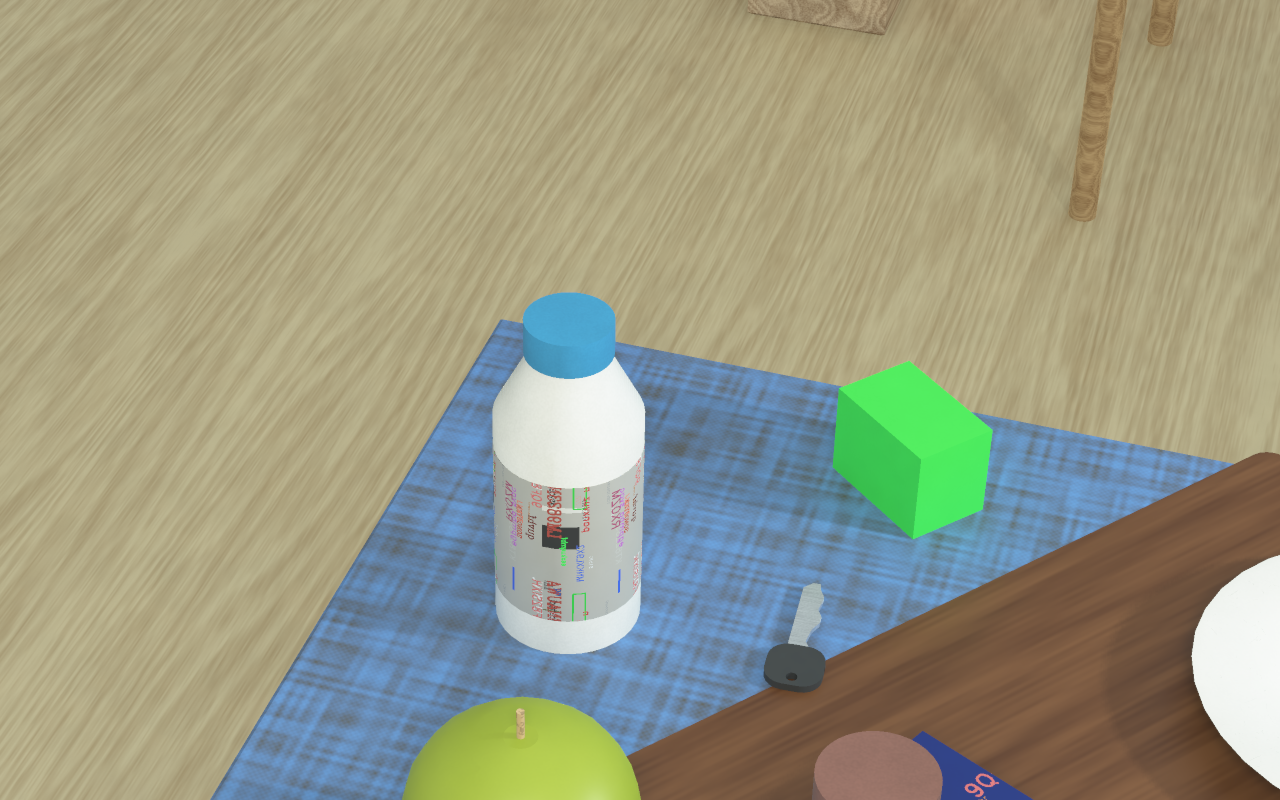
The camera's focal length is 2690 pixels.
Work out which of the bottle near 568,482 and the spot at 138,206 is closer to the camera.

The bottle near 568,482.

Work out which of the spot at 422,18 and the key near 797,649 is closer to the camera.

The key near 797,649.

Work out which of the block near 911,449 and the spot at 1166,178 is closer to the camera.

The block near 911,449.

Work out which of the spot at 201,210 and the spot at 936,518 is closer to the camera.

The spot at 936,518.

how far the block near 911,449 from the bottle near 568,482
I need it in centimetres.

Around 14 cm.

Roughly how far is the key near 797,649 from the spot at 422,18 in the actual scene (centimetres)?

Around 217 cm.

